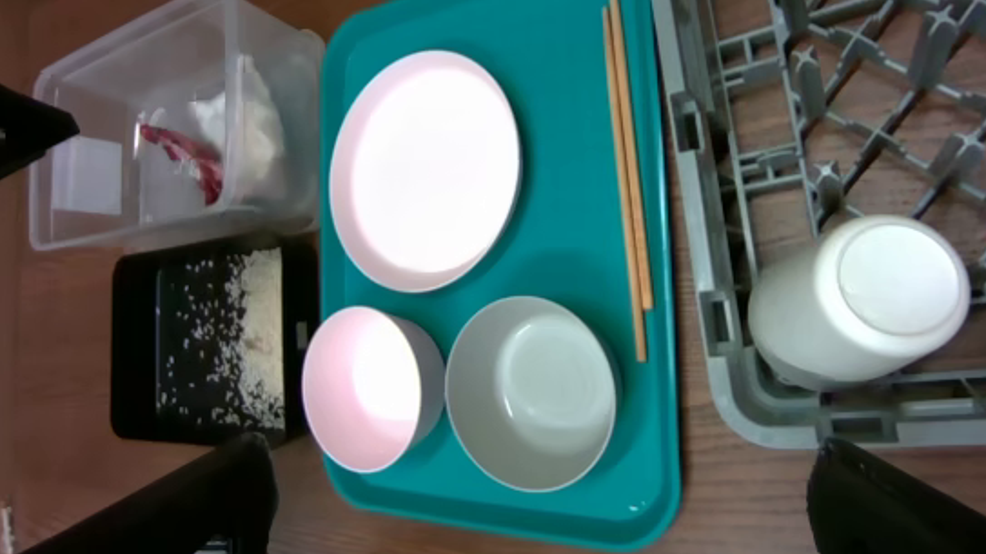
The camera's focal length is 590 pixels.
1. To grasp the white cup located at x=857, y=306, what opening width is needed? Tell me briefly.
Maybe 6.2cm.
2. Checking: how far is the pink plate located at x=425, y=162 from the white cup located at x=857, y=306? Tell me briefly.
roughly 33.7cm
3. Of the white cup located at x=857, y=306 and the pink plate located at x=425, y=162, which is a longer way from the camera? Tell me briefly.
The pink plate is the more distant one.
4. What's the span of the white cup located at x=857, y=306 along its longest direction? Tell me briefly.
Approximately 9.5cm.
